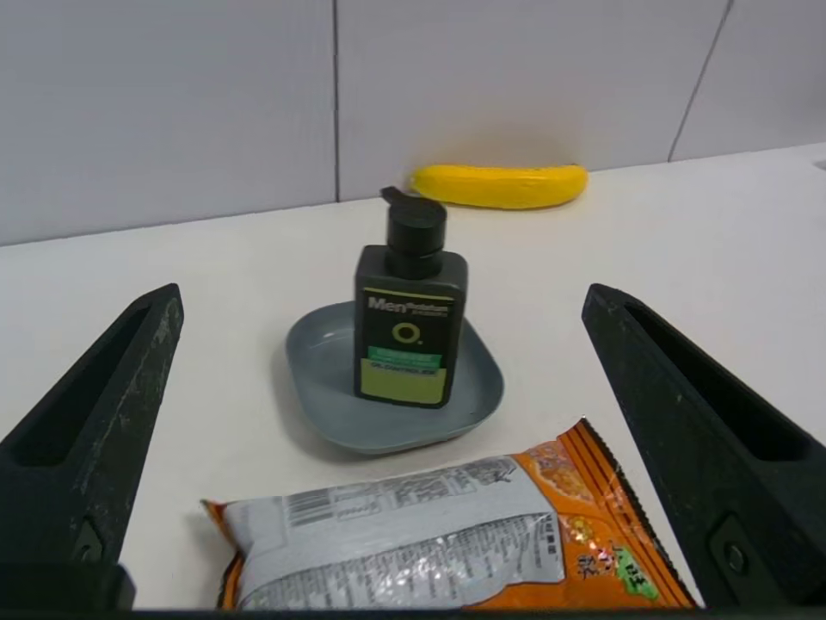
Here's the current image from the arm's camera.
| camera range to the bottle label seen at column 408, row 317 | 31.4 cm |
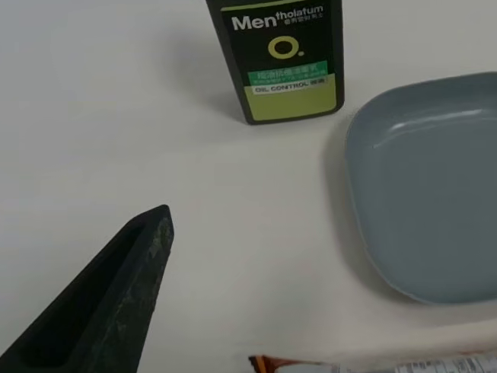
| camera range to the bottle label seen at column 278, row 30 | 24.0 cm |
